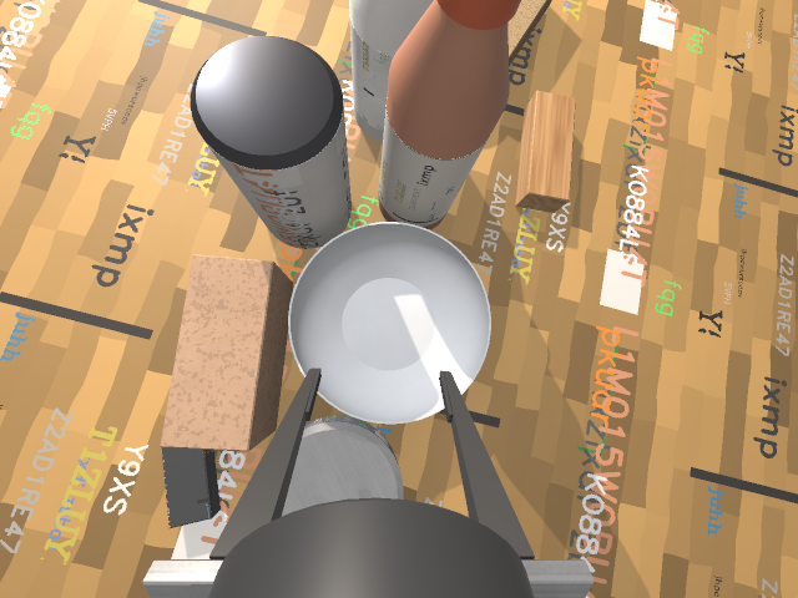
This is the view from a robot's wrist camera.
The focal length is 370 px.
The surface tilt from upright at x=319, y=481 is 90°.
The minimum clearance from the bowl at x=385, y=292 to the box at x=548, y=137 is 7.5cm.
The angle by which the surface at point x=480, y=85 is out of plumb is 23°.
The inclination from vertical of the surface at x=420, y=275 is 65°.
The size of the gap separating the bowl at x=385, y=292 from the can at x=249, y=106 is 0.9cm.
